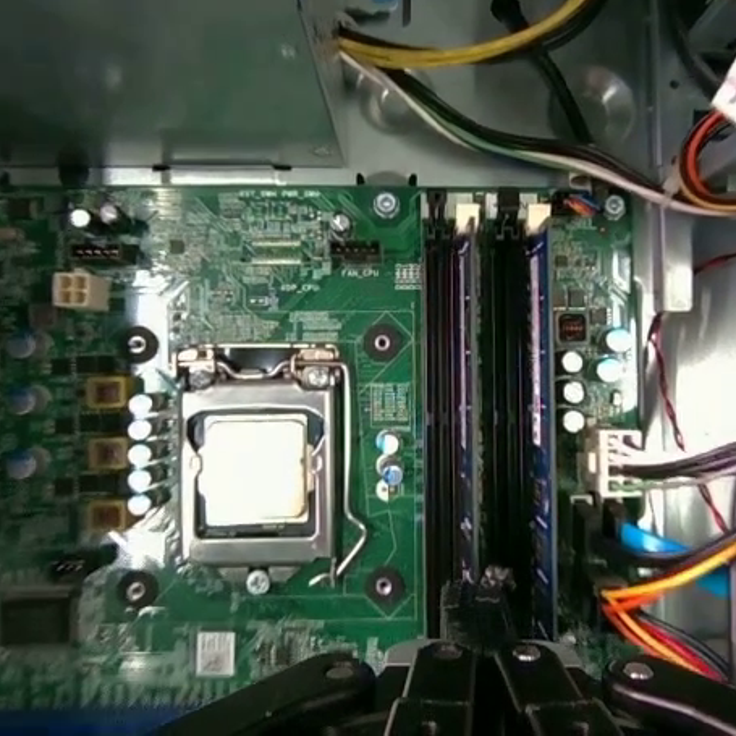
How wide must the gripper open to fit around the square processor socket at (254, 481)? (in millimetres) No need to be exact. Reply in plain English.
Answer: Probably around 32 mm.
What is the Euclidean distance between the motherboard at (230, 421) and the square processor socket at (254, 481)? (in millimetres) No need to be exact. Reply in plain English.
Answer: They're about 19 mm apart.
